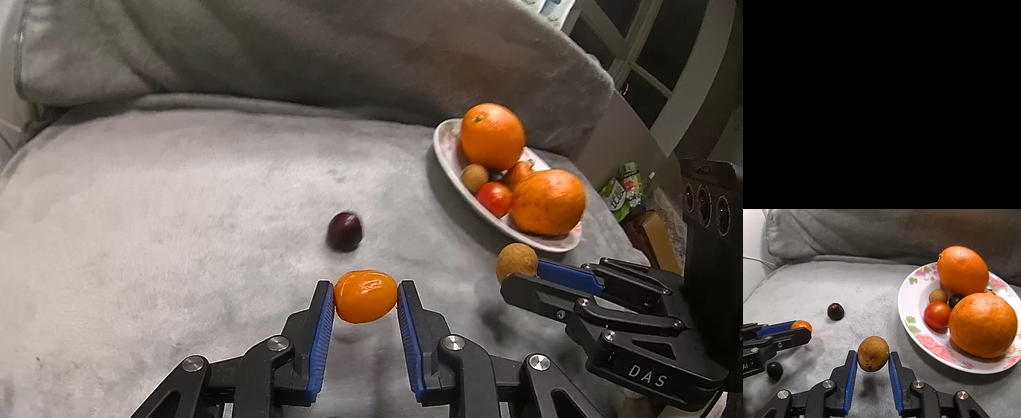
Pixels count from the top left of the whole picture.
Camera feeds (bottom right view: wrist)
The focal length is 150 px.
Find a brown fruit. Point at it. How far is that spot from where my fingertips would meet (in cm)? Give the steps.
Where the fingertips would meet: pixel (872, 359), depth ~ 12.9 cm
Brown fruit: pixel (873, 354), depth ~ 12.1 cm
Ahead = object depth - fingertip depth = 12.1 - 12.9 = -0.8 cm
Right of the fingertips ~ 0.1 cm
Down from the fingertips ~ -0.6 cm
Distance = sqrt(ahead**2 + right**2 + down**2) = sqrt((-0.8)**2 + 0.1**2 + (-0.6)**2) = 1.0 cm
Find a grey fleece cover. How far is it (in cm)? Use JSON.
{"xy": [845, 300], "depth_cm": 23.1}
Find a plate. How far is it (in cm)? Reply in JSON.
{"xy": [908, 320], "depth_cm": 15.2}
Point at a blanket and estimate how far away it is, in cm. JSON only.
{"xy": [797, 291], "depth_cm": 28.4}
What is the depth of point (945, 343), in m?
0.146
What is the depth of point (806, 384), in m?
0.147
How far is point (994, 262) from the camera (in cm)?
18.4
